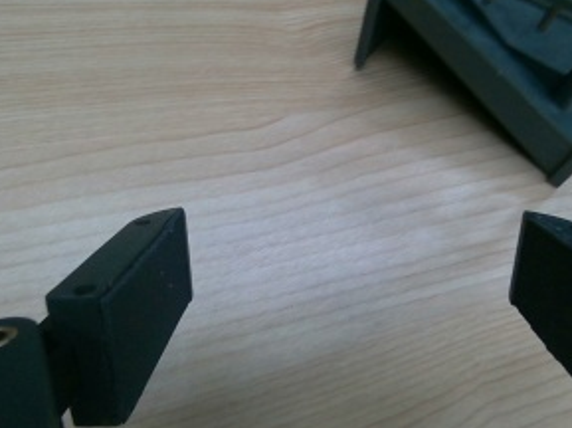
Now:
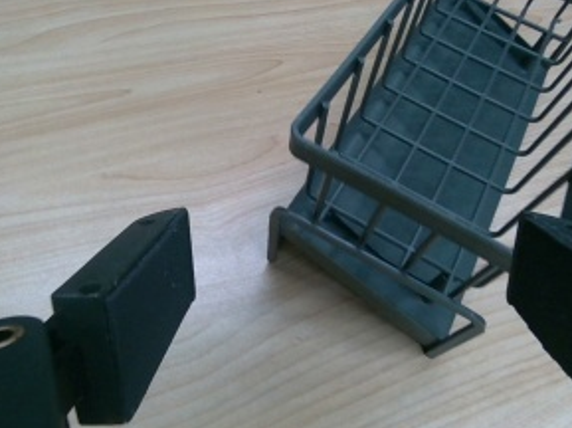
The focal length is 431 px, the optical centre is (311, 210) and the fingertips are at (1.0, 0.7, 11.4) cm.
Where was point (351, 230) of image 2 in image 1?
out of view
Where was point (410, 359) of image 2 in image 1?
[530, 185]
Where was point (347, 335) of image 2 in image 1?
[451, 151]
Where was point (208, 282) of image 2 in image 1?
[282, 80]
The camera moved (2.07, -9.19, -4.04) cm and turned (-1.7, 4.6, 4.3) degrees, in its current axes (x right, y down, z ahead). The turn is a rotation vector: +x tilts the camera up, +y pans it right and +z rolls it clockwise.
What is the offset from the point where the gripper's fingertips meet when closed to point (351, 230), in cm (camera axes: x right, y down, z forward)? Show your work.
Same point in image 1: out of view, so can't triangulate
Depth by eye ≈ 20.1 cm
Right of the camera = (x - centre x) × depth / focal length = (351 - 311) × 20.1 / 431 = 1.9 cm
Down from the camera = (y - centre y) × depth / focal length = (230 - 210) × 20.1 / 431 = 0.9 cm
From the fingertips = (right, down, depth) - fingertips = (1.9, 0.9, 20.1) - (1.0, 0.7, 11.4) = (0.9, 0.2, 8.7) cm
Would closing now pinch that exact spot? no
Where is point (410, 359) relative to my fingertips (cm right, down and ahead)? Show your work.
Same point in image 1: (530, 185)
Lens distortion: small
Without the rotation = (530, 185) rotated by (1.7, -4.6, -4.3) degrees = (486, 159)
Parallax in y = 159 - 359 = -200 px
Pixels from centre = 159 - 210 = -51 px
Depth = (focal length × move down - pixels from centre × move ahead) / parallax = (431 × (-9.19) - (-51) × (-4.04)) / (-200) = (-3960.89 - 206.04) / (-200) = -4166.93 / (-200) = 20.8 cm
Right of the camera = (x - centre x) × depth / focal length = (410 - 311) × 20.8 / 431 = 4.8 cm
Down from the camera = (y - centre y) × depth / focal length = (359 - 210) × 20.8 / 431 = 7.2 cm
From the fingertips = (right, down, depth) - fingertips = (4.8, 7.2, 20.8) - (1.0, 0.7, 11.4) = (3.8, 6.5, 9.4) cm
Would closing now pinch that exact spot? no
